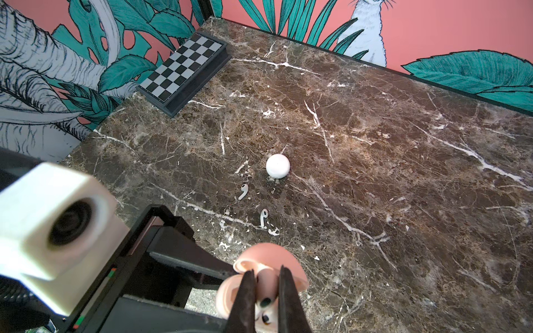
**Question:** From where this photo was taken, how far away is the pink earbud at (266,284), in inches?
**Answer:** About 3.5 inches from the camera.

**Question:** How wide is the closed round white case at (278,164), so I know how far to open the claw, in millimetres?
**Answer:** Best guess: 49 millimetres.

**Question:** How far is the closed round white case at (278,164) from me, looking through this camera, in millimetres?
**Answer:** Maybe 378 millimetres.

